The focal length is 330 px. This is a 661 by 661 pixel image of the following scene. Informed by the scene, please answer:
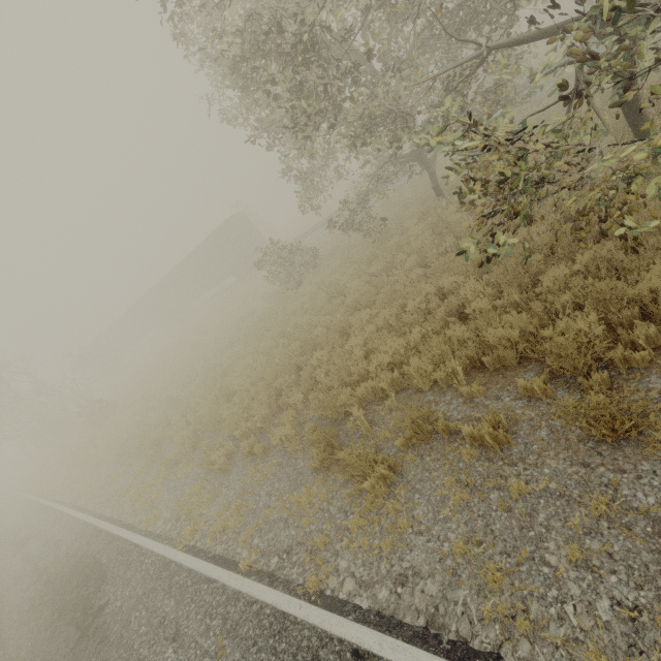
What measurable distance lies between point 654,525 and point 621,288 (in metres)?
3.16

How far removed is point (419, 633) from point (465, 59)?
9.45 meters

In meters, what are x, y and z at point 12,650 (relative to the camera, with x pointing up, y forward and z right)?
(-7.16, 7.40, -7.11)

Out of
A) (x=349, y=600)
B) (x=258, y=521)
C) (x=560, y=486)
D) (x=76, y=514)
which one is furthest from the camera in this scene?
(x=76, y=514)

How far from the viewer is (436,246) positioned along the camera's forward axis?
981 centimetres

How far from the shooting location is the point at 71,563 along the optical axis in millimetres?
9016

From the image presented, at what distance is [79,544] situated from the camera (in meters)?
9.71

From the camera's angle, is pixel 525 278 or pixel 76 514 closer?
pixel 525 278

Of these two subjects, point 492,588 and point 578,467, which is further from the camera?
point 578,467

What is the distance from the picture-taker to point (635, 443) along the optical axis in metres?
3.40

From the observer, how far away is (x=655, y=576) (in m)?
2.66

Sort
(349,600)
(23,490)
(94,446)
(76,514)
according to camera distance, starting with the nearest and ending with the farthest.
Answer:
(349,600) < (76,514) < (94,446) < (23,490)

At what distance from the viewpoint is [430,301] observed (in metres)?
7.88

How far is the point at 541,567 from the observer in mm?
3127

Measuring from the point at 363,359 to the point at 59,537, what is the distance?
12.2m

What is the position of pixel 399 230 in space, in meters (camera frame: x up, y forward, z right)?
(4.07, 13.50, 2.81)

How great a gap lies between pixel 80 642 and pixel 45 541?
7.84 m

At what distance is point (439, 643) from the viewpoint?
3096mm

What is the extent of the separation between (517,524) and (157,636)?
18.5 feet

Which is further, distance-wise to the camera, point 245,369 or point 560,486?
point 245,369

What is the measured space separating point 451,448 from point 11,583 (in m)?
14.7
